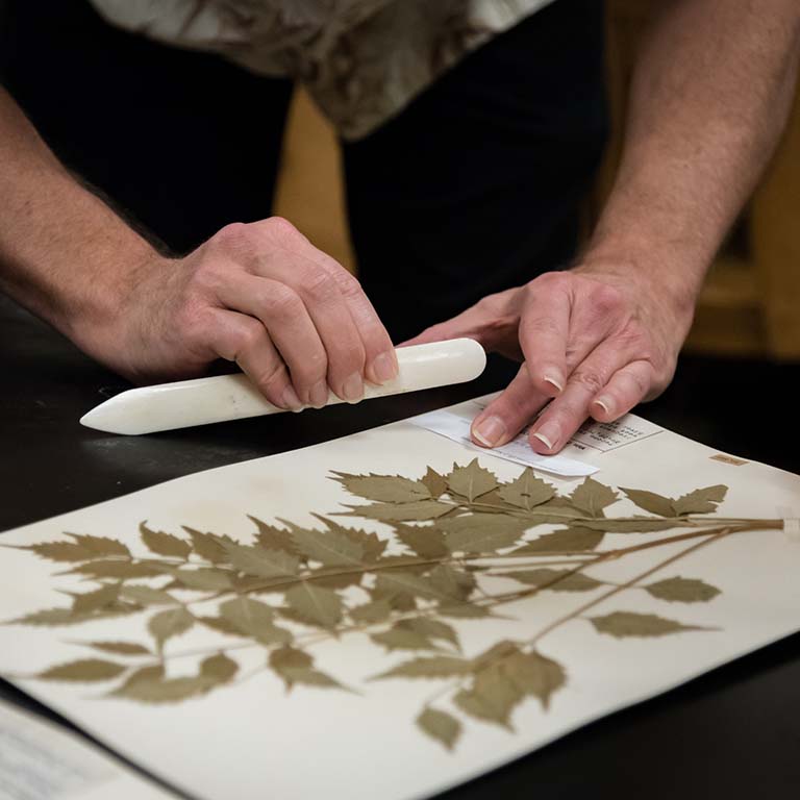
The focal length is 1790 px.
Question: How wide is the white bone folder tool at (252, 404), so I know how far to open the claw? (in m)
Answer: roughly 0.023 metres

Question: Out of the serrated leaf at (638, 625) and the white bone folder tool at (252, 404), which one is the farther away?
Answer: the white bone folder tool

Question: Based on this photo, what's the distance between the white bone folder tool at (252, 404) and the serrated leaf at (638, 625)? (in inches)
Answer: roughly 11.1 inches

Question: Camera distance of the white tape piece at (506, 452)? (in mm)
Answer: roughly 909 millimetres

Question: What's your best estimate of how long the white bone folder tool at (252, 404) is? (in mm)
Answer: roughly 207 millimetres

